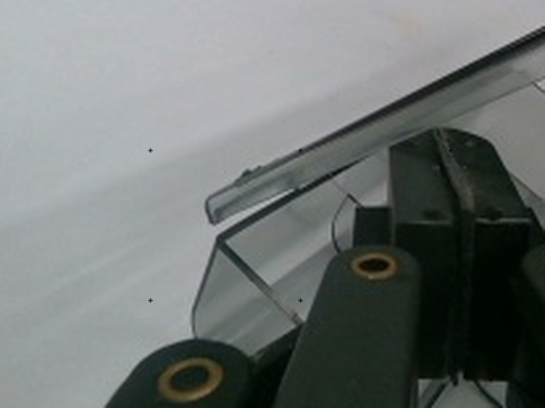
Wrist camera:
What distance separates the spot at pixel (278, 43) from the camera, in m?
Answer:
0.276
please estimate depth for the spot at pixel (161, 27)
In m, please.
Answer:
0.255
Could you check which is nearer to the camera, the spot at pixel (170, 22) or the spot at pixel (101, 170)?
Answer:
spot at pixel (101, 170)
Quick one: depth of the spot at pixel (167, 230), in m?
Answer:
0.186
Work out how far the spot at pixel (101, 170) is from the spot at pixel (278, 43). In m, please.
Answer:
0.120
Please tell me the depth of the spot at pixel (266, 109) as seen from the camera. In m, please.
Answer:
0.240
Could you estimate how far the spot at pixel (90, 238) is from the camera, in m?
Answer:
0.176
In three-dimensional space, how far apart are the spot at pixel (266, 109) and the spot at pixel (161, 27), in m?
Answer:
0.061
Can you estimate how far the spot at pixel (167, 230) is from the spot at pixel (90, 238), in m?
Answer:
0.022
